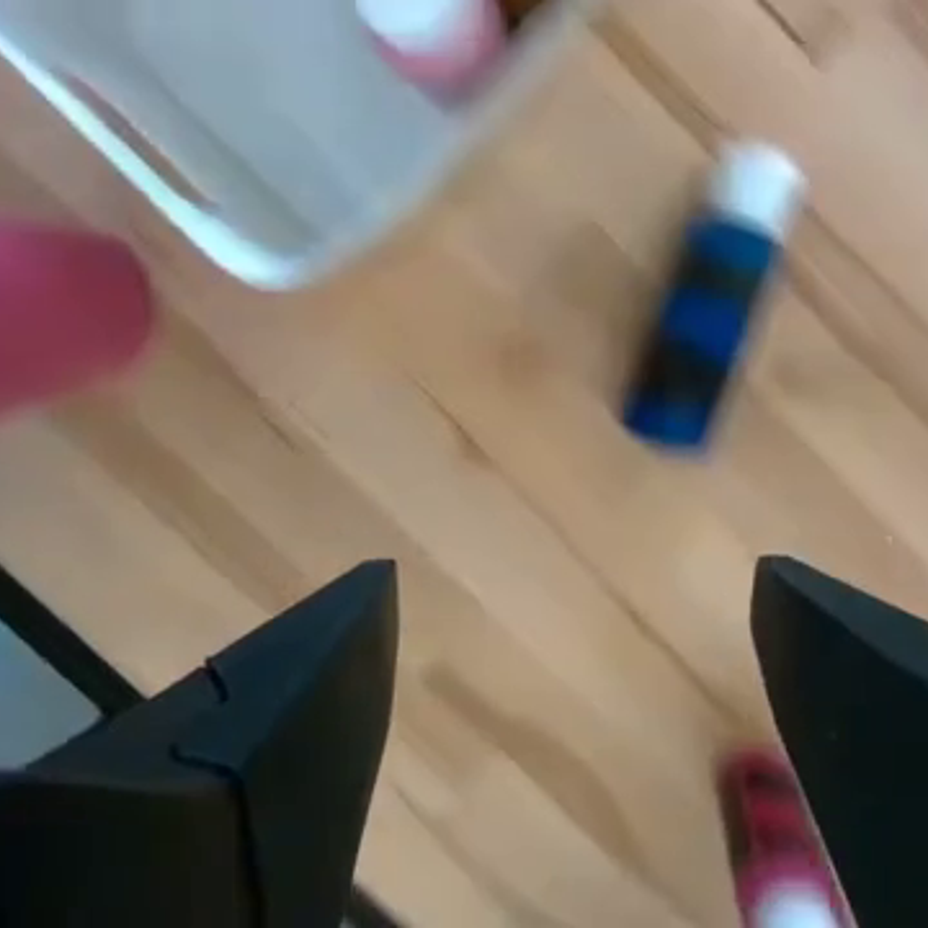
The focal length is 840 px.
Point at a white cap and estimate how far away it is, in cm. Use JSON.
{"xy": [759, 184], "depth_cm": 26.3}
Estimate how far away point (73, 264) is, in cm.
27.4
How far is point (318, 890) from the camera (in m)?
0.074
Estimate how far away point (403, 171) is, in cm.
29.8
